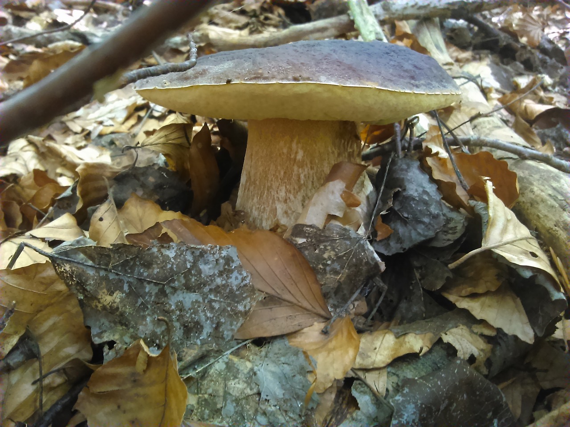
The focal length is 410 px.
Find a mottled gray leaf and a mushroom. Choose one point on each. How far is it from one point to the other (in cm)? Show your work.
Mottled gray leaf: pixel (158, 292), depth: about 14.5 cm
Mushroom: pixel (301, 108), depth: about 16.4 cm
Difference across the image: about 8.8 cm
Depth difference = 16.4 - 14.5 = 1.9 cm
Total distance = sqrt(difference across the image^2 + depth difference^2) = sqrt(8.8^2 + 1.9^2) = 9.0 cm
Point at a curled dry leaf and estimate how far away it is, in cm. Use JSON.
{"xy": [266, 278], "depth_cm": 16.1}
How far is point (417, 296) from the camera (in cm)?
18.1
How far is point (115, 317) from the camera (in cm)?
14.3
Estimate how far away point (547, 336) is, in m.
0.16
